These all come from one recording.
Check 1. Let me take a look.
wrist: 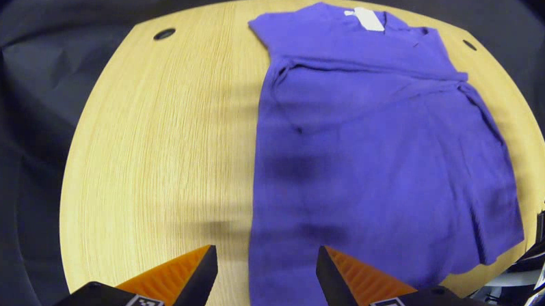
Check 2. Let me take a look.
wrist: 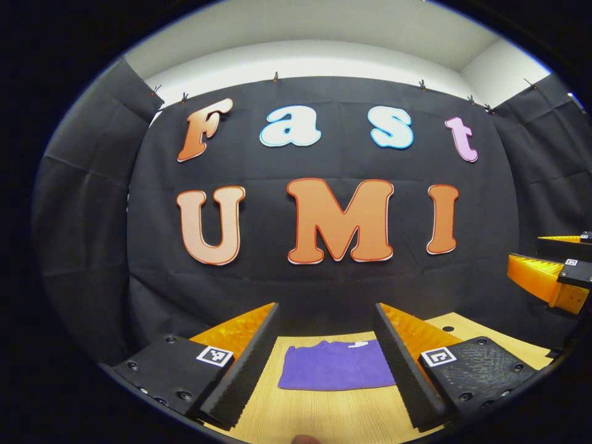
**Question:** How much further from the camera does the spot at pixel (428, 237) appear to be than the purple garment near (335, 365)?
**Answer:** approximately 14.8 cm

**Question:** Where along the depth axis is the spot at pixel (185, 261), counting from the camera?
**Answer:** approximately 75.4 cm

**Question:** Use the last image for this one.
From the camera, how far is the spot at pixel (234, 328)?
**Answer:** approximately 10.2 cm

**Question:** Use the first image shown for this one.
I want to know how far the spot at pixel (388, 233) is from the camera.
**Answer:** approximately 20.2 cm

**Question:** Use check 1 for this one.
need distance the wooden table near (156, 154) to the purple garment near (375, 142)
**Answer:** approximately 29.2 cm

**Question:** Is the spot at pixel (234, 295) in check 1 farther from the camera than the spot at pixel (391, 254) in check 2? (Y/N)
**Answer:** N

